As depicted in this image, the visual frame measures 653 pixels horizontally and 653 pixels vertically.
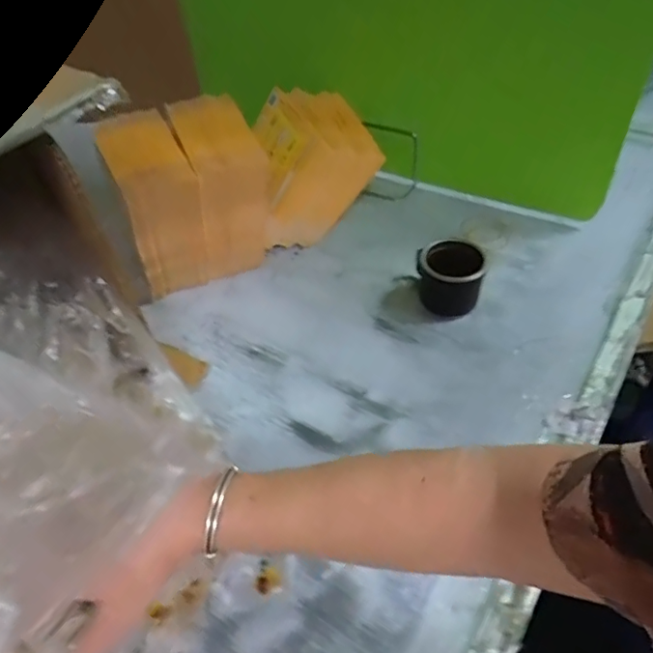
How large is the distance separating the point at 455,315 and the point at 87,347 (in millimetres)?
355

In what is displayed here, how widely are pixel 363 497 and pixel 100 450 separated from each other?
0.472 feet

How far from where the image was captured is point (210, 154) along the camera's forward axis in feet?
1.821

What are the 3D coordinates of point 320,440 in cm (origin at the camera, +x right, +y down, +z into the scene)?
(-0.5, 9.9, 48.2)

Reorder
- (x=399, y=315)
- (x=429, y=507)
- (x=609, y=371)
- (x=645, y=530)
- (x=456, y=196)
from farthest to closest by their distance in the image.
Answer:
(x=456, y=196)
(x=399, y=315)
(x=609, y=371)
(x=429, y=507)
(x=645, y=530)

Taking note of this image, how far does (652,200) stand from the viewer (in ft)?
2.276

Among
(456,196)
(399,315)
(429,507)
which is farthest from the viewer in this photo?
(456,196)

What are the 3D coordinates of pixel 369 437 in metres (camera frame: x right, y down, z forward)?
(0.037, 0.095, 0.478)

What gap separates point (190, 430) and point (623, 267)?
0.490 meters

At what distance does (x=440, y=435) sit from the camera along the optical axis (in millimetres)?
475

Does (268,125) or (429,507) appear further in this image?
(268,125)

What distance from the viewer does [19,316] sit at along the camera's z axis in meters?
0.343

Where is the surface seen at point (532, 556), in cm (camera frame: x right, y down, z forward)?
(10.1, 11.2, 27.0)

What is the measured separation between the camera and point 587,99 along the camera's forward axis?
2.063 ft

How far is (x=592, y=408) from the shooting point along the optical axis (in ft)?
1.576

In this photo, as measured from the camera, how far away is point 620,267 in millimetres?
607

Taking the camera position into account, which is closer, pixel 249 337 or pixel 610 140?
pixel 249 337

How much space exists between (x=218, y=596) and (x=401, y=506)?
7.31 inches

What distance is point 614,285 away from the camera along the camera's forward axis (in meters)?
0.590

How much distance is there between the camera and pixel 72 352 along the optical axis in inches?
14.43

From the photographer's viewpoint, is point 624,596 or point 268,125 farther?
point 268,125

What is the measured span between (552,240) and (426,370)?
0.258 meters

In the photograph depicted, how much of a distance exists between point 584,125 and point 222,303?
51.2cm
